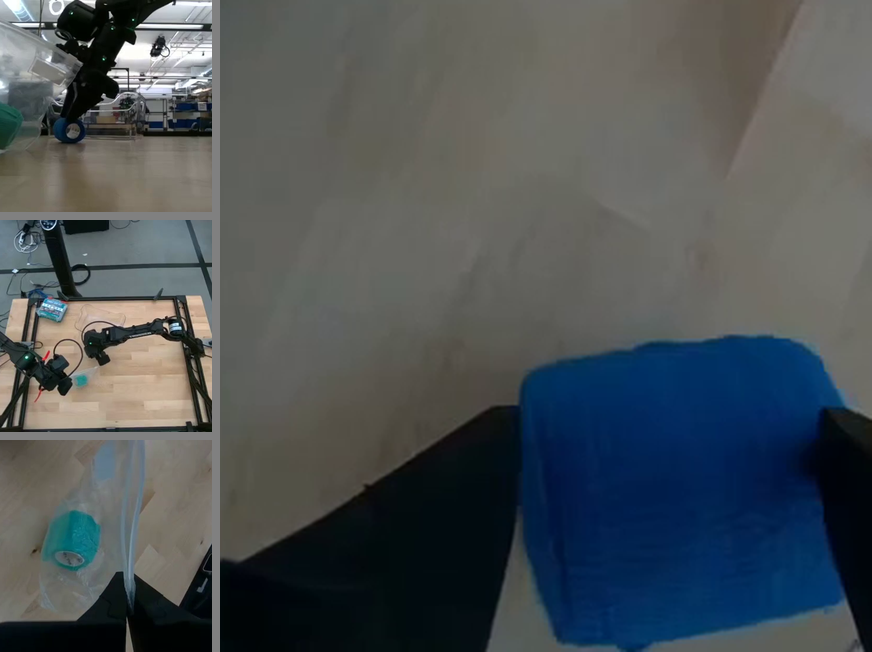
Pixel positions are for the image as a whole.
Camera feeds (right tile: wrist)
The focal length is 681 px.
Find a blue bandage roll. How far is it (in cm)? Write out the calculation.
Pixel: (678, 485)
Opposite edges: (672, 344), (695, 635)
Apparent span = √((695 - 672)² + (635 - 344)²) = 292 px
Physical span ≈ 4.9 cm
Distance = focal length × physical span / apparent span = 681 × 4.9 / 292 = 11.4 cm
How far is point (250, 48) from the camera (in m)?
0.144
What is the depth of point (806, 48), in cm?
17.6
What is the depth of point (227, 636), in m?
0.037
